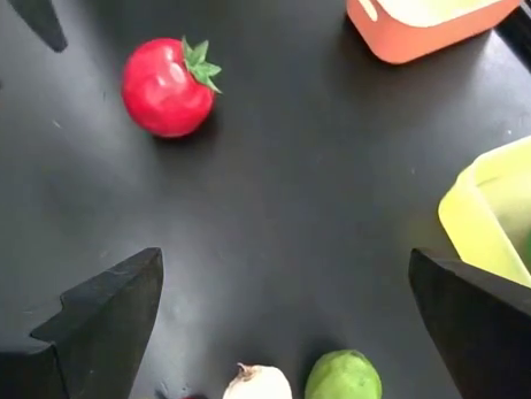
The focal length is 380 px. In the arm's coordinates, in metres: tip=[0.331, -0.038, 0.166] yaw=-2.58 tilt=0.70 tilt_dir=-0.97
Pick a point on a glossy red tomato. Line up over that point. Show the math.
Glossy red tomato: at (167, 87)
Where the gripper would land: (282, 308)
Gap right in the picture ≈ -0.078 m
Gap up in the picture ≈ 0.139 m
Picture right, in the arm's axes = (cos(yaw), sin(yaw)) = (cos(-2.58), sin(-2.58)) = (-0.846, -0.533)
Picture up, in the arm's axes = (-sin(yaw), cos(yaw)) = (0.533, -0.846)
Move = gap right × picture right + gap up × picture up = -0.078 × (-0.846, -0.533) + 0.139 × (0.533, -0.846) = (0.140, -0.076) m
New position = tip + move = (0.331, -0.038) + (0.140, -0.076) = (0.471, -0.114) m
Length of the move = √(0.140² + (-0.076)²) = 0.159 m
Already lined up (within 0.02 m)? 0.159 ≥ 0.02, so no
